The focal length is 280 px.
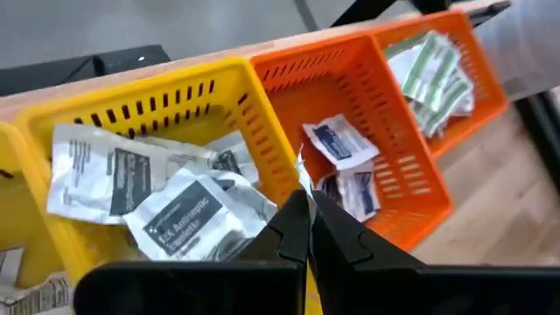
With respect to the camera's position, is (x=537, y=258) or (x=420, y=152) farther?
(x=537, y=258)

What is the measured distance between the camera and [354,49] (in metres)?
0.22

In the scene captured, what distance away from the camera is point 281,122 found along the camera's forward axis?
227mm

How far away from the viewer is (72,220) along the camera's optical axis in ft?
0.38

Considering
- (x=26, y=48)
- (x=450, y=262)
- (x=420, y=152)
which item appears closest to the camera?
(x=420, y=152)

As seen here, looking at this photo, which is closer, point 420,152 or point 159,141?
point 159,141

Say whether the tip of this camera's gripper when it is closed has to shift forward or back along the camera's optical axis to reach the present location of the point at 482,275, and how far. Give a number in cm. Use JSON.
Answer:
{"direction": "back", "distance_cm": 7.5}

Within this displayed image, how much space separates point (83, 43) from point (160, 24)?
10.69 inches

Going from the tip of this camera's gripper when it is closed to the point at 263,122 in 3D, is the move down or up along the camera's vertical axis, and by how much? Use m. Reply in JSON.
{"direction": "up", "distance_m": 0.041}

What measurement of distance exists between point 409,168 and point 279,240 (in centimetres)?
19.0

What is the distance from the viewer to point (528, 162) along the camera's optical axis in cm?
39.6

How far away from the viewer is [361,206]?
0.23 meters

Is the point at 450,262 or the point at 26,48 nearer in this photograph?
the point at 450,262

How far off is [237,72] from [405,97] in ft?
0.48

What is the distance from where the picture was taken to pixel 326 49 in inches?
7.89

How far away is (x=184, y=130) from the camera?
19.0 cm

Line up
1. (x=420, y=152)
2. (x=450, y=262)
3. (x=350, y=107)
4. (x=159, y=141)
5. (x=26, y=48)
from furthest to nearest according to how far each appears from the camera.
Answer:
1. (x=26, y=48)
2. (x=450, y=262)
3. (x=350, y=107)
4. (x=420, y=152)
5. (x=159, y=141)

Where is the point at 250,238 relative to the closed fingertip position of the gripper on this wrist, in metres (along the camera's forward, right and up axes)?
(0.037, -0.026, -0.021)

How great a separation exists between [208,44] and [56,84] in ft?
2.50

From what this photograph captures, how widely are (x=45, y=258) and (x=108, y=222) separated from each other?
0.179 ft

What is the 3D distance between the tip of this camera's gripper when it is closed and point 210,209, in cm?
5.8

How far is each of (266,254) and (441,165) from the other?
30.7cm

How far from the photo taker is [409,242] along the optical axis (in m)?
0.19

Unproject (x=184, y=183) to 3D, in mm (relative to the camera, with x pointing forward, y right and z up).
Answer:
(143, -49, -12)

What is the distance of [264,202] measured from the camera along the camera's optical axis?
158 millimetres

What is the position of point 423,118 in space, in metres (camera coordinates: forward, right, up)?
(0.238, 0.119, 0.035)

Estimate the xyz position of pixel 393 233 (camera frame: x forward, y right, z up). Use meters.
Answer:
(0.207, 0.082, -0.053)
